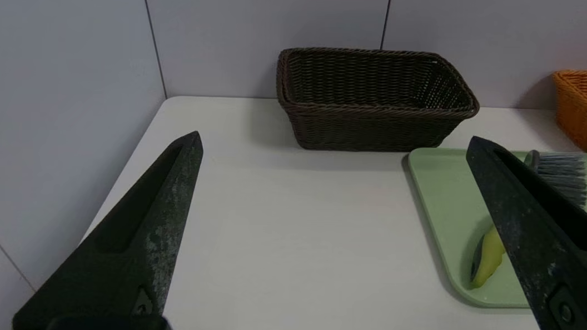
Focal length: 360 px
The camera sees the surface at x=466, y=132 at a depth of 616 millimeters.
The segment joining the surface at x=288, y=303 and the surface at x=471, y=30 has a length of 542 millimeters.
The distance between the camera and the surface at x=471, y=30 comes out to 602 millimeters.
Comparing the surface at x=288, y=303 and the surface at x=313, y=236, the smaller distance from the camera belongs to the surface at x=288, y=303.
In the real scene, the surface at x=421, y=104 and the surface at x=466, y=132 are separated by 92 millimeters, point to point.
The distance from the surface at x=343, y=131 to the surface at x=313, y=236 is 177 millimeters.
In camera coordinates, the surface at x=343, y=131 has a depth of 534 millimeters.
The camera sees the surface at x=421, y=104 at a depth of 641 millimeters.
